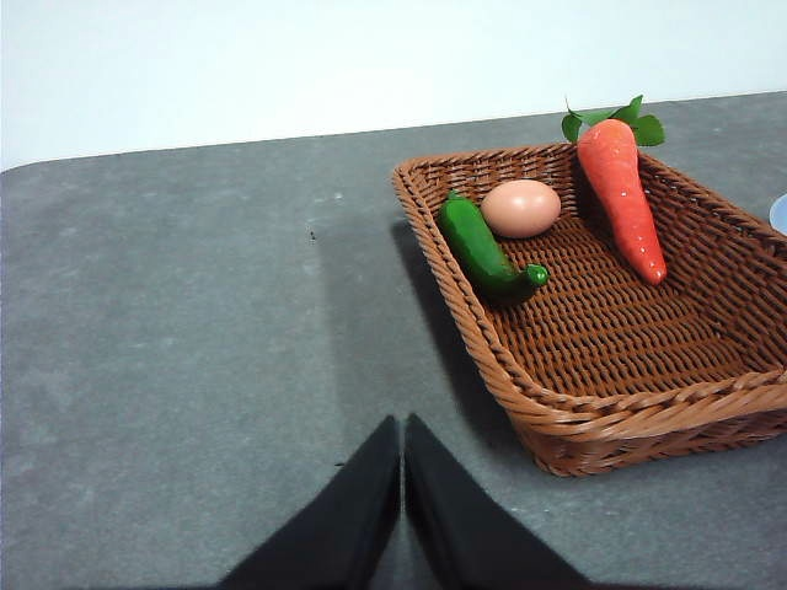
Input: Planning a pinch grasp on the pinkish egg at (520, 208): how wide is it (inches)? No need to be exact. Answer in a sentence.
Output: The estimated width of the pinkish egg at (520, 208) is 2 in.
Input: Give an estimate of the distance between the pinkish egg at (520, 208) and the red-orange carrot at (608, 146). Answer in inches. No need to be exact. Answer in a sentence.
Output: The distance separating the pinkish egg at (520, 208) and the red-orange carrot at (608, 146) is roughly 3 in.
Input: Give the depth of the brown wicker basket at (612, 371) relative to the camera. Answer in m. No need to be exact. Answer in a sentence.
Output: From the lens, the brown wicker basket at (612, 371) is about 0.30 m away.
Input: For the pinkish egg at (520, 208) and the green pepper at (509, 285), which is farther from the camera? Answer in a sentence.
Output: Of the pinkish egg at (520, 208) and the green pepper at (509, 285), the one with the larger depth is the pinkish egg.
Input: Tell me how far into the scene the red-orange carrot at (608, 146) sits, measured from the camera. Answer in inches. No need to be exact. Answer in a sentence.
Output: Relative to the camera, the red-orange carrot at (608, 146) sits at a depth of 16 in.
